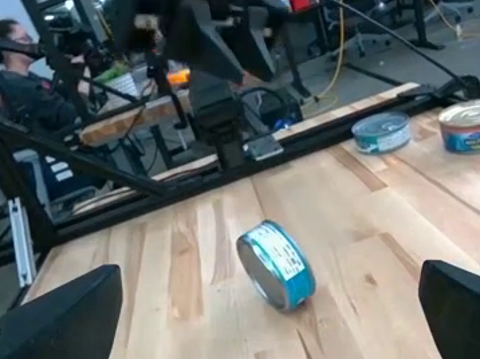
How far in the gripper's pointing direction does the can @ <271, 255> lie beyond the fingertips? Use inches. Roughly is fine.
10
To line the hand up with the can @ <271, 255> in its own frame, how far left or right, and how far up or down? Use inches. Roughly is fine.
1 right; 4 down
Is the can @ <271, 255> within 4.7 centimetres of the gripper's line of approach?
No
